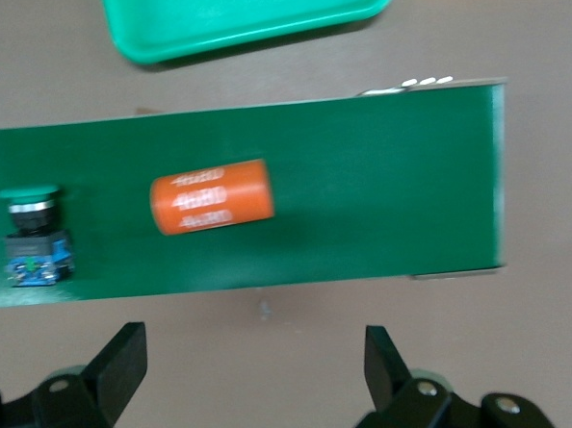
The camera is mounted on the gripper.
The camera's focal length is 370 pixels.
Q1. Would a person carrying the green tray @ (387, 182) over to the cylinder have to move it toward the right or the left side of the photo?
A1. left

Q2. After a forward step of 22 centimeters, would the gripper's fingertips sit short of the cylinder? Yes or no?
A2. no

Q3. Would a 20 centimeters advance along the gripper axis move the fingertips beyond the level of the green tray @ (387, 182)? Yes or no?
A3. yes

